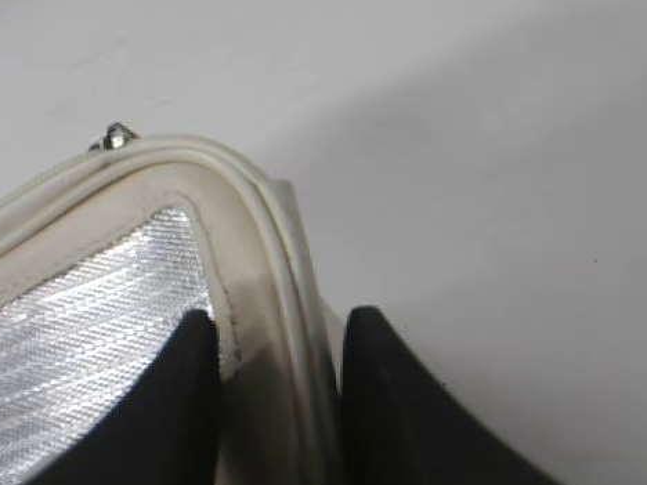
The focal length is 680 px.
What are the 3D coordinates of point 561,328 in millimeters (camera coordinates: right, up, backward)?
(73, -26, -215)

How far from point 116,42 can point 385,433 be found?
308mm

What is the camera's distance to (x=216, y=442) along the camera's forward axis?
11.0 cm

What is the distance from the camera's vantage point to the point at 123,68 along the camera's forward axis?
33.3 centimetres

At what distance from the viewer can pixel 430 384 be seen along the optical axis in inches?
3.69

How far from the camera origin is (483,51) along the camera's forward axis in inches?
10.63

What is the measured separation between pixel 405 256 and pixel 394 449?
0.537 feet

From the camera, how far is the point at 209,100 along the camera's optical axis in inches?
12.02

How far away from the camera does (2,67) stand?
1.194ft

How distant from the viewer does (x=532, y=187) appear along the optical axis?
0.239 m

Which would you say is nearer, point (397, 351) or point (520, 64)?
point (397, 351)

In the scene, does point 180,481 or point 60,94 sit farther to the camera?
point 60,94

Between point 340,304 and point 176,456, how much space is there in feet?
0.538

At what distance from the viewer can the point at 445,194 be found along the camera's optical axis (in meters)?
0.248

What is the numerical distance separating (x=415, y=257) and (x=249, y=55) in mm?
132

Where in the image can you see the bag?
[252, 232]

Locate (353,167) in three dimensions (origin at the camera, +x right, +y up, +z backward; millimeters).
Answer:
(12, 29, -265)

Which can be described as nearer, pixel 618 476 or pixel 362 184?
pixel 618 476
